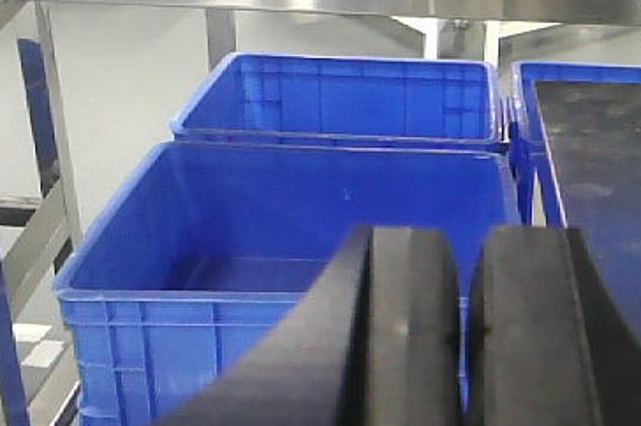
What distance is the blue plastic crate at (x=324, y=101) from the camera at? roughly 55.0 inches
